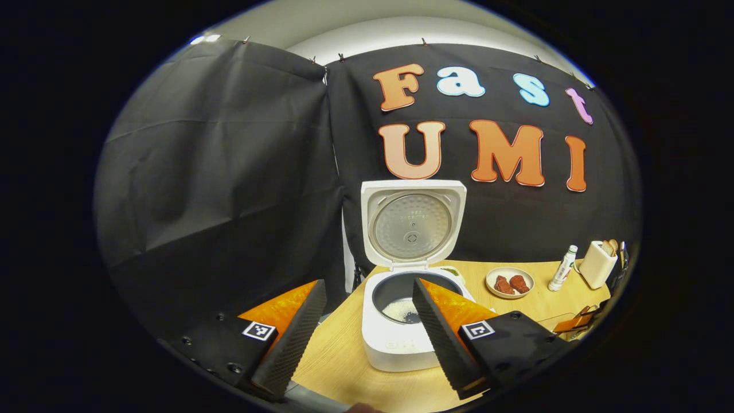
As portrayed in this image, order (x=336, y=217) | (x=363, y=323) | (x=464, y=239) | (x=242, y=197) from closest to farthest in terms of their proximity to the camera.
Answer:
(x=363, y=323)
(x=242, y=197)
(x=464, y=239)
(x=336, y=217)

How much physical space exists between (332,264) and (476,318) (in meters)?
1.073

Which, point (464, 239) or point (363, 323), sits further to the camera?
point (464, 239)

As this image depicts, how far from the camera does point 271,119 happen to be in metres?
0.620

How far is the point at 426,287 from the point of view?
0.124 metres

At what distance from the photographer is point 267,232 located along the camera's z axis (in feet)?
2.121

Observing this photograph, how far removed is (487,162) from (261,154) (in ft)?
2.997

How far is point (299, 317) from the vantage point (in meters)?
0.084

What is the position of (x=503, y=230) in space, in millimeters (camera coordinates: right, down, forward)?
(612, 111, 642)

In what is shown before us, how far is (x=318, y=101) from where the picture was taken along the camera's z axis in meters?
0.884

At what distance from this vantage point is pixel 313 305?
110 millimetres

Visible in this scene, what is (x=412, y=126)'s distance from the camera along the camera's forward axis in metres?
0.780

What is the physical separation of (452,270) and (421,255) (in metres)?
0.303

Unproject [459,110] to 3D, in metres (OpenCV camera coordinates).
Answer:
(0.420, -0.497, 0.634)

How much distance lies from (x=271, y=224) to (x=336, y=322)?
48.2cm

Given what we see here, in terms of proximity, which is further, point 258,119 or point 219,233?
point 258,119

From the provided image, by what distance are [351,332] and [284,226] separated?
54.5 cm

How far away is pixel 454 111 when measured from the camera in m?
0.648

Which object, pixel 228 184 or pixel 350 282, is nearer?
pixel 228 184

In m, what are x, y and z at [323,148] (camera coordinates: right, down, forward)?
(-0.232, -0.374, 0.931)

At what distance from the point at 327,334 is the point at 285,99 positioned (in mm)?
1069

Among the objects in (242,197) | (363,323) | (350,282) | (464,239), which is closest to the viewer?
(363,323)

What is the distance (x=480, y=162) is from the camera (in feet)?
2.119
